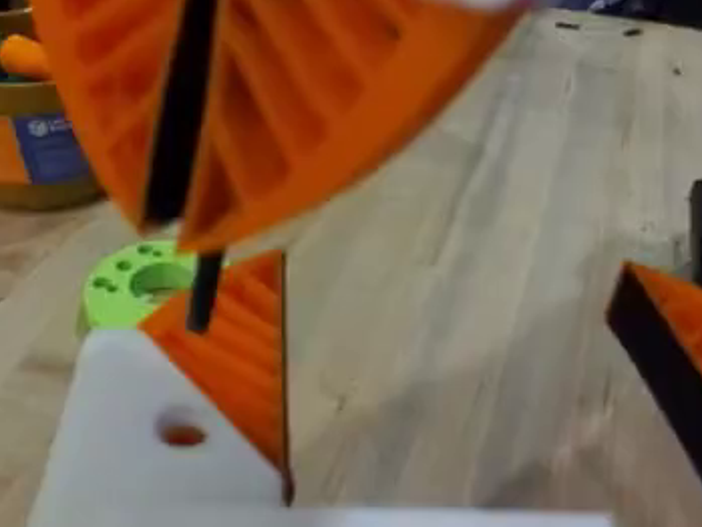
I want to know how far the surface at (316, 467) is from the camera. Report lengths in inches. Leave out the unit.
13.7

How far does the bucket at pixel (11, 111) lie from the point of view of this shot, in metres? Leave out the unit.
0.429

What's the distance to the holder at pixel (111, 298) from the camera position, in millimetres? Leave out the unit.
395

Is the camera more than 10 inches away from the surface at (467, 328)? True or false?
true

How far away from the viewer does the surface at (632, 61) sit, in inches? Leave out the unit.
31.3

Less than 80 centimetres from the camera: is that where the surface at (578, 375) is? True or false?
true

